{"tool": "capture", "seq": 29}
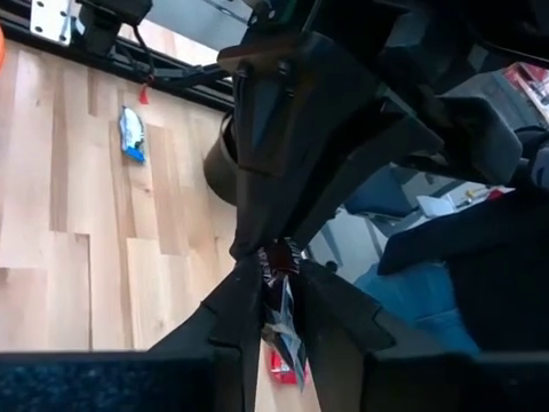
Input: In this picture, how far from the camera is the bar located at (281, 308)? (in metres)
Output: 0.093
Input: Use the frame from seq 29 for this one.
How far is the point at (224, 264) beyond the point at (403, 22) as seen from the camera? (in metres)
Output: 0.408
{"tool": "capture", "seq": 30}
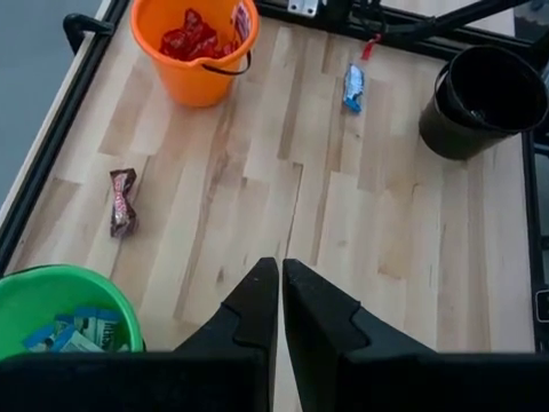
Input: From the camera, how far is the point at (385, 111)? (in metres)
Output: 0.638
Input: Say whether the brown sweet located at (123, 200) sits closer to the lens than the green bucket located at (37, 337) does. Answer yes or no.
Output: no
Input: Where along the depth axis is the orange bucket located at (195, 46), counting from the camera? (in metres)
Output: 0.567
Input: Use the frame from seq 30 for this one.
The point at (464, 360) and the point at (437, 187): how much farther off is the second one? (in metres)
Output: 0.564
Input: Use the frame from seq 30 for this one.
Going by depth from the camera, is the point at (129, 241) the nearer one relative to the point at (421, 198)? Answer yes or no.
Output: yes
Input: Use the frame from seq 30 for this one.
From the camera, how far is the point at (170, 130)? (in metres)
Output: 0.563
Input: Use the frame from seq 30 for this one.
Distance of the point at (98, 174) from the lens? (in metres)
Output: 0.520
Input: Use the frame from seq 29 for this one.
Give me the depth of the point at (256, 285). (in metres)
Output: 0.085
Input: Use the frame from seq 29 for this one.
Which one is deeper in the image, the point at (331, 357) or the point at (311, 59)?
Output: point at (311, 59)
